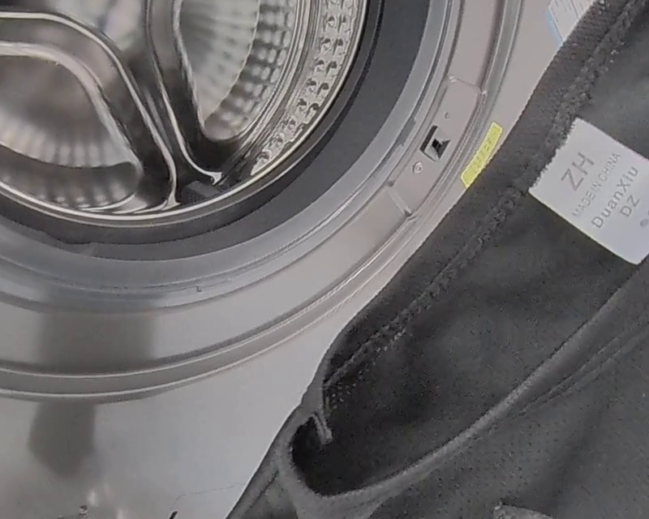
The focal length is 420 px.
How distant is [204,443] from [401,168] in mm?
258

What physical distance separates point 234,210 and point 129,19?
263 millimetres

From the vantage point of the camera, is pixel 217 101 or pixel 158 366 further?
pixel 217 101

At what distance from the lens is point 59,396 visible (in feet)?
0.69

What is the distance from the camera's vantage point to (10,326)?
0.19 m

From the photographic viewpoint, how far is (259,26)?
48.6cm

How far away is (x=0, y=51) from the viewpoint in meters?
0.32

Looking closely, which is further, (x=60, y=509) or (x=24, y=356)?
(x=60, y=509)

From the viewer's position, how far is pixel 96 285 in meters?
0.20

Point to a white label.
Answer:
[615,190]

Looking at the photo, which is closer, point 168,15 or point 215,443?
point 215,443

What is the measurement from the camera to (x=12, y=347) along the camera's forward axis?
19.4 centimetres

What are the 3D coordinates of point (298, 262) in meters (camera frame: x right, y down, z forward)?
(-0.018, 0.002, 0.287)

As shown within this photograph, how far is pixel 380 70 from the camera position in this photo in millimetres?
275

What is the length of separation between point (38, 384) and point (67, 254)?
8.5 cm

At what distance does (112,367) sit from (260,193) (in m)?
0.16

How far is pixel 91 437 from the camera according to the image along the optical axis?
0.785 ft

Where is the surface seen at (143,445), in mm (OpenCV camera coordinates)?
(-131, 135, 271)
